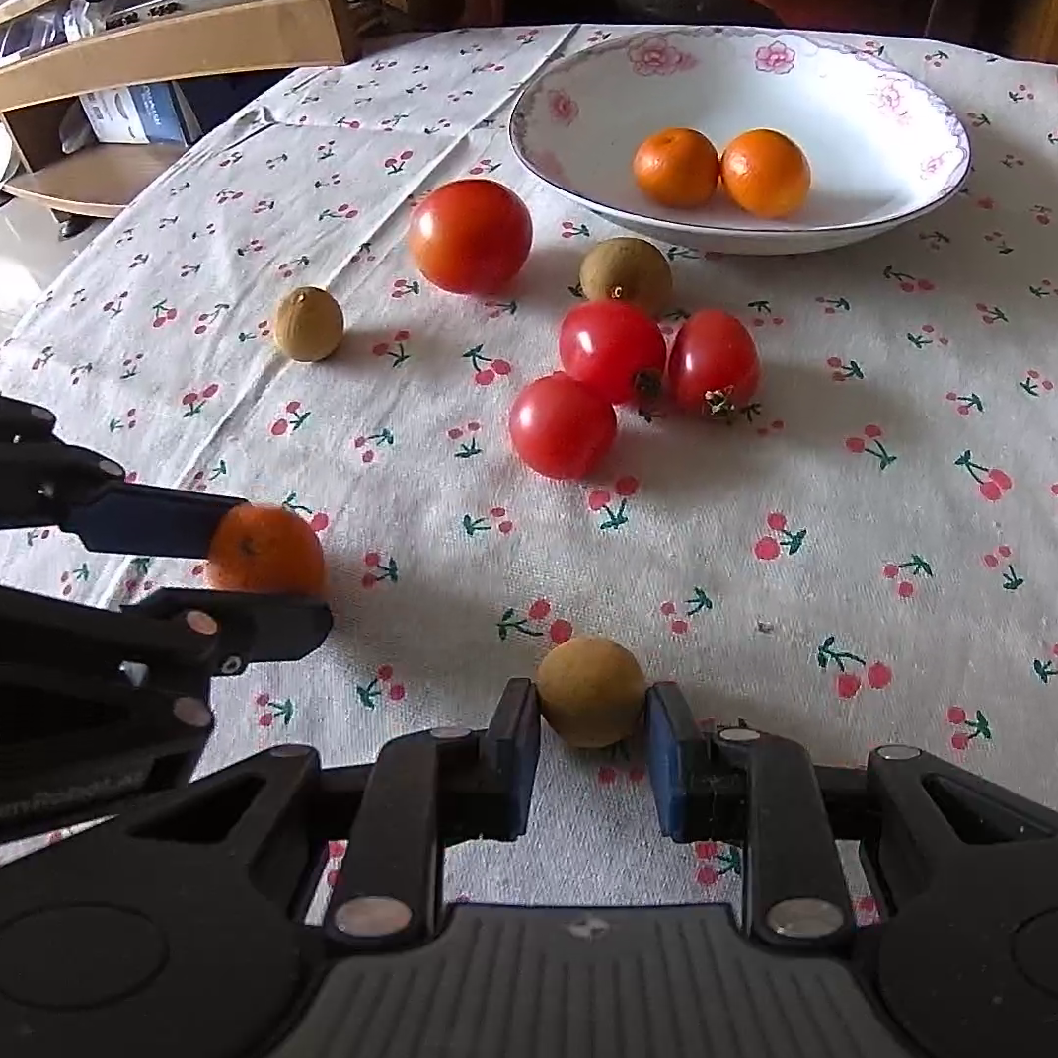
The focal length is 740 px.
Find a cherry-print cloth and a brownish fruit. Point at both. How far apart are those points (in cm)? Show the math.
Cherry-print cloth: pixel (1018, 513), depth ≈ 18.7 cm
Brownish fruit: pixel (590, 682), depth ≈ 13.9 cm
Gap in the image plane ≈ 12.9 cm
Depth gap = 18.7 - 13.9 = 4.8 cm
Distance = √(gap in the image plane² + depth gap²) = √(12.9² + 4.8²) = 13.8 cm
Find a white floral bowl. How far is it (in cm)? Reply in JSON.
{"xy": [886, 148], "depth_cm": 26.8}
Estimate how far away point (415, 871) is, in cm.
6.4
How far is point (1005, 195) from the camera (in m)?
0.27
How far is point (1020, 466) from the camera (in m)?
0.20
